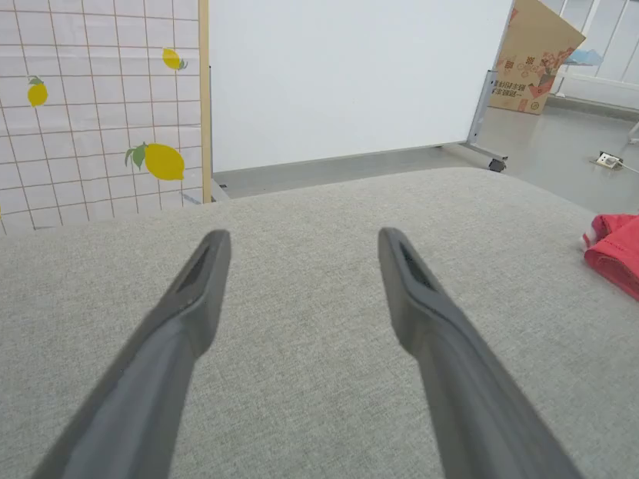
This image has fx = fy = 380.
Which one is closer to the lens, the spot at pixel column 536, row 75 or the spot at pixel column 345, row 461, in this image? The closer one is the spot at pixel column 345, row 461.
Which one is closer to the lens, the spot at pixel column 224, row 438 or the spot at pixel column 457, row 48, in this image? The closer one is the spot at pixel column 224, row 438.
Which one is closer to the lens, the spot at pixel column 567, row 353 or the spot at pixel column 84, row 331, in this image? The closer one is the spot at pixel column 84, row 331.
